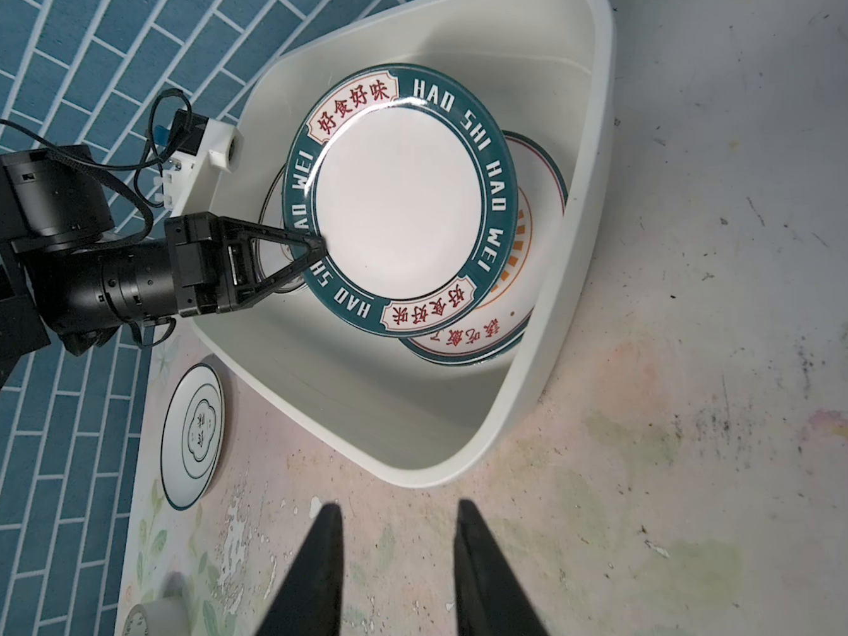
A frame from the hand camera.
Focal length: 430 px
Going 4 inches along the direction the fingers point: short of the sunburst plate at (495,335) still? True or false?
true
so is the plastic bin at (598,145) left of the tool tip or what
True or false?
false
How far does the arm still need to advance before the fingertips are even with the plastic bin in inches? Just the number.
6.5
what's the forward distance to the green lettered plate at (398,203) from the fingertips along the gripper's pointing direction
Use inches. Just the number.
9.5
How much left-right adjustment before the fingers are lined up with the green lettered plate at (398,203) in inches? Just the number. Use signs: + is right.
0.4
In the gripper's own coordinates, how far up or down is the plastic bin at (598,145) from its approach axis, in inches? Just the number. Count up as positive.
1.8
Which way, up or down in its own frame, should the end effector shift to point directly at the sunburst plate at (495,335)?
down
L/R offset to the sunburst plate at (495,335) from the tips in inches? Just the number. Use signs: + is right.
3.1
